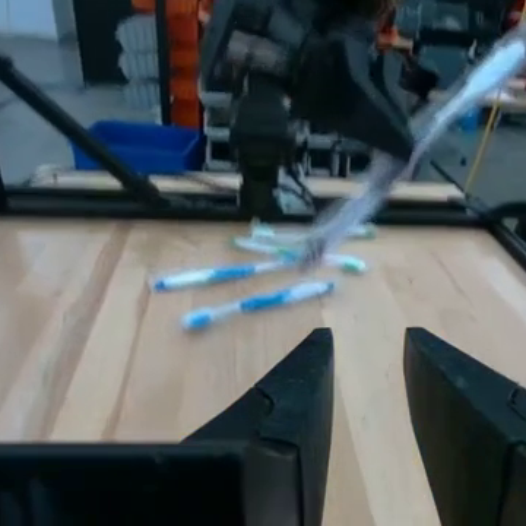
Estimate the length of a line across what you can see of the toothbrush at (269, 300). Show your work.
True span ≈ 18.1 cm
Edge pixels: (182, 324), (332, 283)
Span in pixels = √((332 − 182)² + (324 − 283)²) = 156 px
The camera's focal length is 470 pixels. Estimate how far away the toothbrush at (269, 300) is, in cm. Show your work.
Distance = focal length × true span / span in pixels = 470 × 18.1 / 156 = 54.5 cm
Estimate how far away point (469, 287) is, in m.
0.601
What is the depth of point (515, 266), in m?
0.659
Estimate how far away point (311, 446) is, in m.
0.065
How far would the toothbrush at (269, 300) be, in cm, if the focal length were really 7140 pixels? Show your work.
Distance = focal length × true span / span in pixels = 7140 × 18.1 / 156 = 828.4 cm
